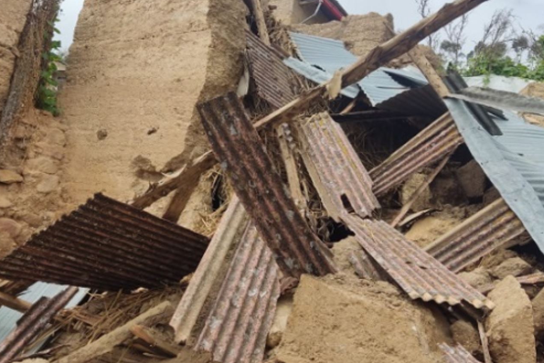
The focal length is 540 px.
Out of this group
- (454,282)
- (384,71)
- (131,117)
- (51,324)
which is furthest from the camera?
(384,71)

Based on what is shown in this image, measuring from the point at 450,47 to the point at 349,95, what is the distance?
789 inches

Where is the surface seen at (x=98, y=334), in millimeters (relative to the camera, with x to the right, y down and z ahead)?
(-1345, 1191, 4131)

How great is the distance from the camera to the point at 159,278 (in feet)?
14.4

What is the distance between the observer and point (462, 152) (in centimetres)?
571

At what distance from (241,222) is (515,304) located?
198 cm

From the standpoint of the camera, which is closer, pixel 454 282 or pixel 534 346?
pixel 534 346

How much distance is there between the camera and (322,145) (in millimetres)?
5282

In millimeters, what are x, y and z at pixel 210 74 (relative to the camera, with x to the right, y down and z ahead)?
(-701, -1212, 6059)

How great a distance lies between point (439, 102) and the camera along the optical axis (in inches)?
214

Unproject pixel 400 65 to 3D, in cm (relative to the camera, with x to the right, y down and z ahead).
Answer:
(266, -241, 1117)

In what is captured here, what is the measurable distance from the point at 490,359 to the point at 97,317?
294 cm

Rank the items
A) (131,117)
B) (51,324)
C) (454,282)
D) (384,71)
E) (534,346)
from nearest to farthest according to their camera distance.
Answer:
1. (534,346)
2. (454,282)
3. (51,324)
4. (131,117)
5. (384,71)

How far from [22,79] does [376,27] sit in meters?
7.50

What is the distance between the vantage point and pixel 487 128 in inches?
201

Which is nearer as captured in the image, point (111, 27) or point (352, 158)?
point (352, 158)

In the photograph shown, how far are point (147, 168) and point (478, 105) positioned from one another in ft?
11.4

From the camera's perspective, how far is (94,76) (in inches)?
261

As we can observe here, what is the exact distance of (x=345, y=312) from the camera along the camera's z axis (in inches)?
124

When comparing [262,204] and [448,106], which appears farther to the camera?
[448,106]

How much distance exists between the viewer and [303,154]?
520 centimetres

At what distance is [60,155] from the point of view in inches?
245

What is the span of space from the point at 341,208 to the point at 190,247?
131 cm
